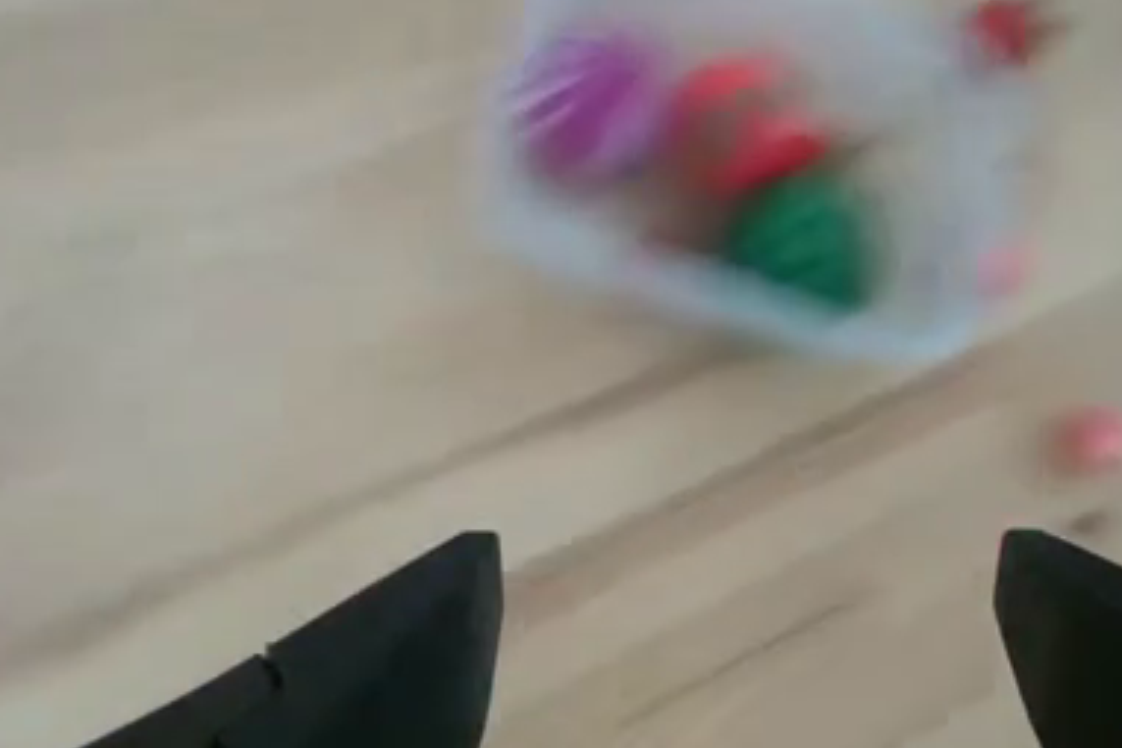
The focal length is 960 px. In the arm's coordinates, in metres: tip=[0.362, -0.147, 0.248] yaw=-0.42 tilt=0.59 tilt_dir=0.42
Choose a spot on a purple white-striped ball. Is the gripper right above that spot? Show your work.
Purple white-striped ball: at (590, 92)
Where the gripper would land: (417, 516)
Offset right in the image ≈ 0.051 m
Offset up in the image ≈ 0.150 m
Image right, in the arm's axes = (cos(yaw), sin(yaw)) = (cos(-0.42), sin(-0.42)) = (0.913, -0.408)
Image up, in the arm's axes = (-sin(yaw), cos(yaw)) = (0.408, 0.913)
Move = offset right × image right + offset up × image up = 0.051 × (0.913, -0.408) + 0.150 × (0.408, 0.913) = (0.108, 0.116) m
New position = tip + move = (0.362, -0.147) + (0.108, 0.116) = (0.470, -0.031) m
Length of the move = √(0.108² + 0.116²) = 0.158 m
Lined up (within 0.02 m)? 0.158 ≥ 0.02, so no
